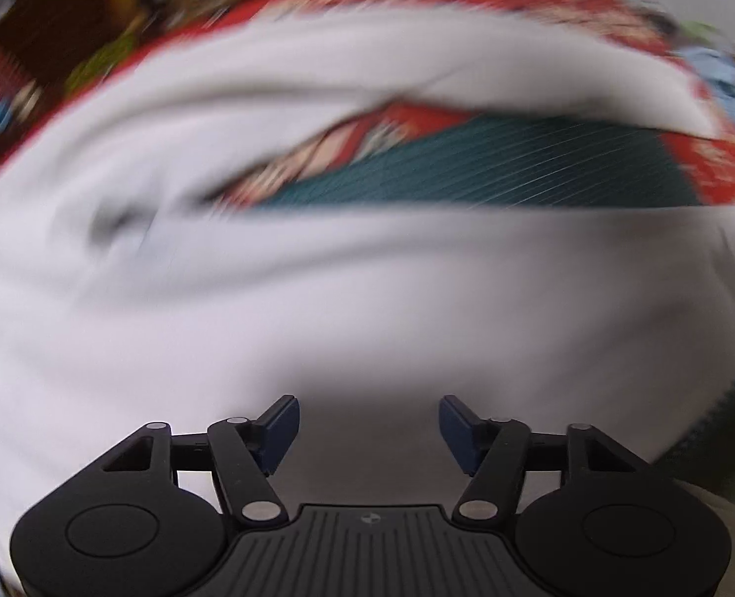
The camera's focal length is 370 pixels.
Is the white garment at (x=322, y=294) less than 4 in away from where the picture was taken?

no

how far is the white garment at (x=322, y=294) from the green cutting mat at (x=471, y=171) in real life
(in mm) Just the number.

125

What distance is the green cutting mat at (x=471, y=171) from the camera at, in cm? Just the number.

22.7

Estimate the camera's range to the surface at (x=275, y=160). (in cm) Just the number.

22.5

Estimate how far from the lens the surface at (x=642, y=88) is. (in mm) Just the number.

272

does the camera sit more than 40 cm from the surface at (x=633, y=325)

no

